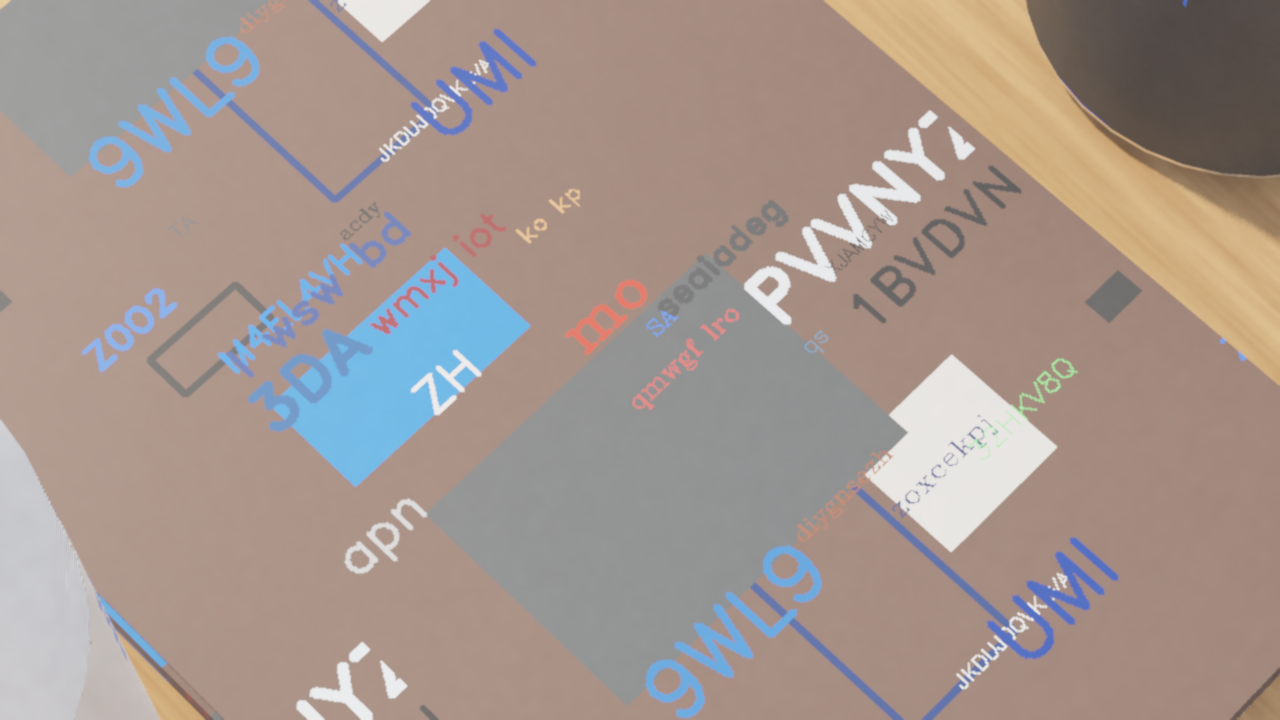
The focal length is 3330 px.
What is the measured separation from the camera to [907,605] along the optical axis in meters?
0.507

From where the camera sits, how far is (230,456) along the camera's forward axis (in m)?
0.518

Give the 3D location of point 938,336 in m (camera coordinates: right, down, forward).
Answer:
(0.047, -0.004, 0.525)

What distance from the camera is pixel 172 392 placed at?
523 mm

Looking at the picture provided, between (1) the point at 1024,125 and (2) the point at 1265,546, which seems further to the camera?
(1) the point at 1024,125

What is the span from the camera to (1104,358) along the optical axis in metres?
0.523

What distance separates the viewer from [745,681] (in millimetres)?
503

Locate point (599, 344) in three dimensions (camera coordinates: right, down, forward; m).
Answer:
(-0.006, -0.002, 0.525)

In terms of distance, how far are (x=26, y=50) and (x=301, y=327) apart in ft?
0.226

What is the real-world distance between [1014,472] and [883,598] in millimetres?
29

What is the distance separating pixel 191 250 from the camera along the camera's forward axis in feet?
1.746

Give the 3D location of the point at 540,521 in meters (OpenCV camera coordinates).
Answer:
(-0.015, 0.025, 0.513)

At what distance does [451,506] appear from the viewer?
20.26 inches

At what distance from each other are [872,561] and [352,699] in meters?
0.082

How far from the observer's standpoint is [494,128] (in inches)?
21.26

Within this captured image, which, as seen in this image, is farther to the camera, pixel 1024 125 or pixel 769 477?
pixel 1024 125

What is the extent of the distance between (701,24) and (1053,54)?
0.190ft

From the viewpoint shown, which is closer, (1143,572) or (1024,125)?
(1143,572)

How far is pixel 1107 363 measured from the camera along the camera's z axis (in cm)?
52.2

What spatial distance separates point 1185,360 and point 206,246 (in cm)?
15.6

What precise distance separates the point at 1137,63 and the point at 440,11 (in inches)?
4.52
